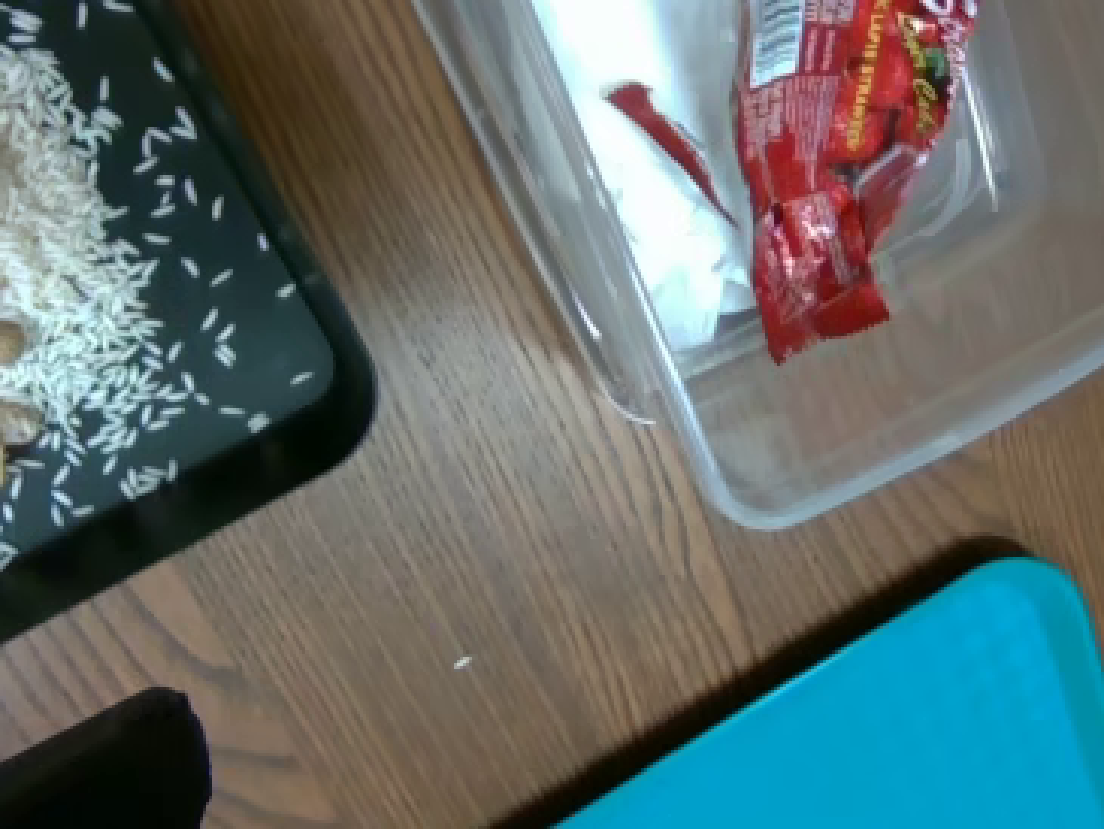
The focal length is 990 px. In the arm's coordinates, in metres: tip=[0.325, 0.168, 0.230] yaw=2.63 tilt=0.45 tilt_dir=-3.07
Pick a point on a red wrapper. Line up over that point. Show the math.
Red wrapper: at (839, 122)
Spot straight below the gripper: (394, 352)
Gap right in the image ~ 0.121 m
Gap up in the image ~ 0.071 m
Image right, in the arm's axes = (cos(yaw), sin(yaw)) = (cos(2.63), sin(2.63)) = (-0.872, 0.490)
Image up, in the arm's axes = (-sin(yaw), cos(yaw)) = (-0.490, -0.872)
Move = gap right * image right + gap up * image up = 0.121 * (-0.872, 0.490) + 0.071 * (-0.490, -0.872) = (-0.140, -0.003) m
Goal = tip + move = (0.325, 0.168) + (-0.140, -0.003) = (0.185, 0.165) m
Distance to move = sqrt((-0.140)**2 + (-0.003)**2) = 0.140 m
Lined up before moving (within 0.02 m)? 0.140 >= 0.02, so no
